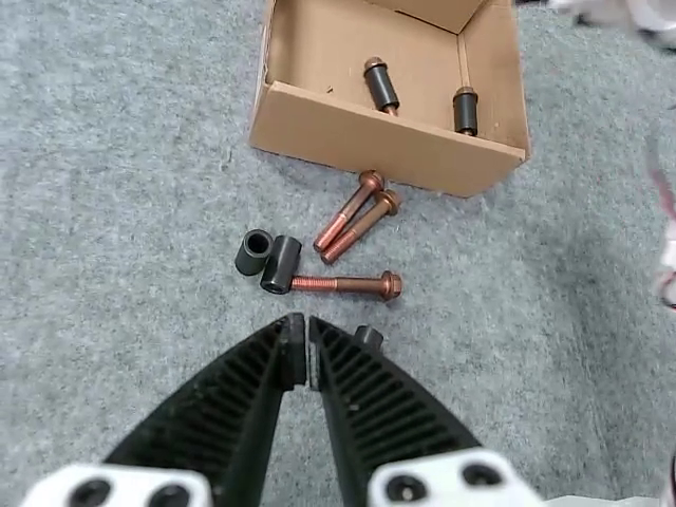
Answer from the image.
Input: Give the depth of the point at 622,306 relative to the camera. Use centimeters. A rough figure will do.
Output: 36
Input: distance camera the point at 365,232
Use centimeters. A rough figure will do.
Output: 32
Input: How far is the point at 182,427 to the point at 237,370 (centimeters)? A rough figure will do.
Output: 2
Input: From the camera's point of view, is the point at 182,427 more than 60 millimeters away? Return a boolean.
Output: True
